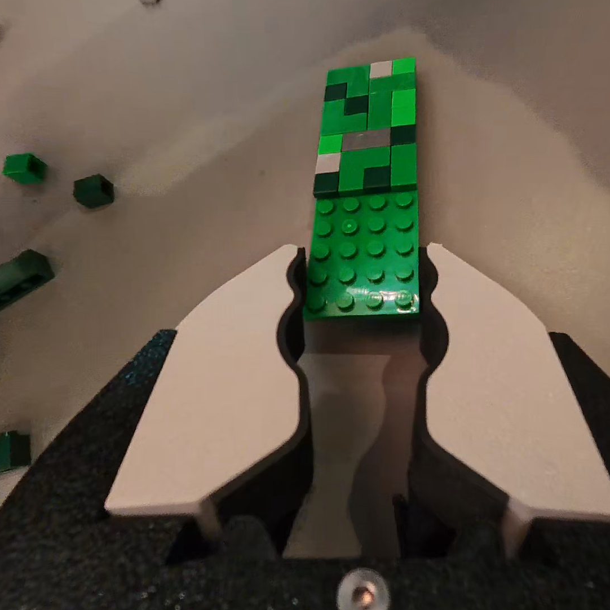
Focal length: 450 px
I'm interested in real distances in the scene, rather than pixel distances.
Query: How long would a straight line from the spot at column 22, row 596 to the spot at column 321, row 117 be?
Result: Approximately 6.0 in
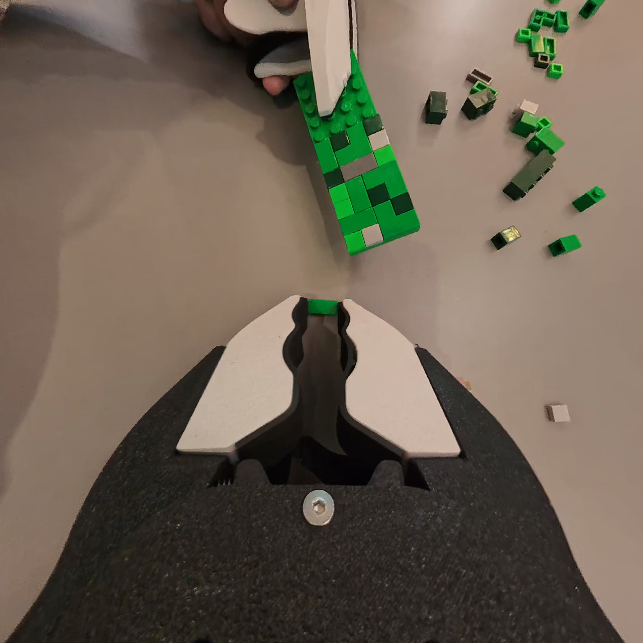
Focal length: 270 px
Query: How long would a straight line from the spot at column 420, row 453 to the spot at column 12, row 609 be?
Result: Approximately 7.5 in
